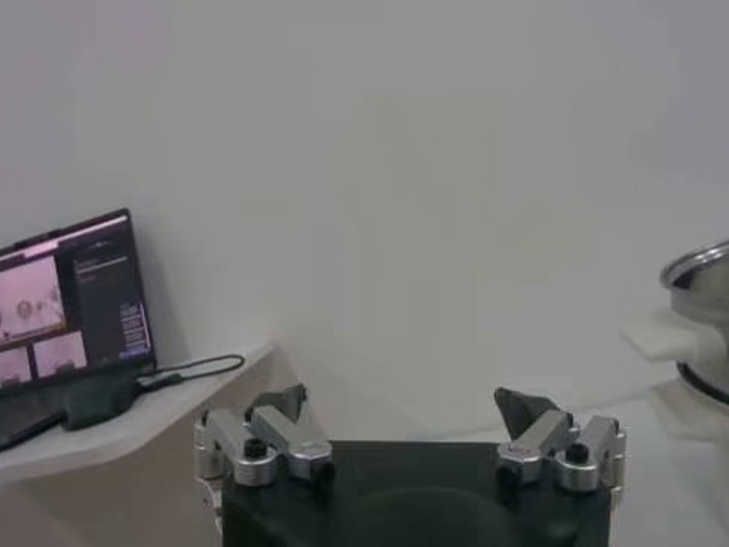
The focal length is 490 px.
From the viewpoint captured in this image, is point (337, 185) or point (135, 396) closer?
point (135, 396)

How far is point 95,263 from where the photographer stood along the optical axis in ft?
2.66

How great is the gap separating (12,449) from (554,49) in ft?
2.63

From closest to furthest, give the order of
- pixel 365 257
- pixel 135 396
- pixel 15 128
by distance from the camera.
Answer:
pixel 135 396 → pixel 365 257 → pixel 15 128

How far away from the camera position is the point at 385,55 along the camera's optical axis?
70.1 centimetres

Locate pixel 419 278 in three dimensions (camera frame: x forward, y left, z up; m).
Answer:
(0.713, -0.081, -0.008)

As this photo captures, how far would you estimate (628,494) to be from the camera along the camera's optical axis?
0.47 metres

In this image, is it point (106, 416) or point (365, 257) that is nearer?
point (106, 416)

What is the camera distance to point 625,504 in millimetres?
458

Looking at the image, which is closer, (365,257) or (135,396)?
(135,396)

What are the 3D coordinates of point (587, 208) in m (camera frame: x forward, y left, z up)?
(0.648, -0.302, 0.087)

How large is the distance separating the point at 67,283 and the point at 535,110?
30.86 inches

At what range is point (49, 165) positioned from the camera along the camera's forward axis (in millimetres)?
860

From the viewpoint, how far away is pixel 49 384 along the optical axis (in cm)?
83.5

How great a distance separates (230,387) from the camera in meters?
0.79

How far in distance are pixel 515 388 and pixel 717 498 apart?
0.29 metres

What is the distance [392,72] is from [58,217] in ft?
2.05

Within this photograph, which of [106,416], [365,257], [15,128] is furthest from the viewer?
[15,128]

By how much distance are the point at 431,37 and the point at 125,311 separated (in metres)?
0.63

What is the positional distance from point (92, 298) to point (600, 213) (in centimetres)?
79.1

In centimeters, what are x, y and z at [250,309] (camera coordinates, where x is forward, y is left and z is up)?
(78.2, 18.0, -5.8)

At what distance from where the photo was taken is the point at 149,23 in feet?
2.60

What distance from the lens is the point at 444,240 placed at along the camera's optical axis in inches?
27.53
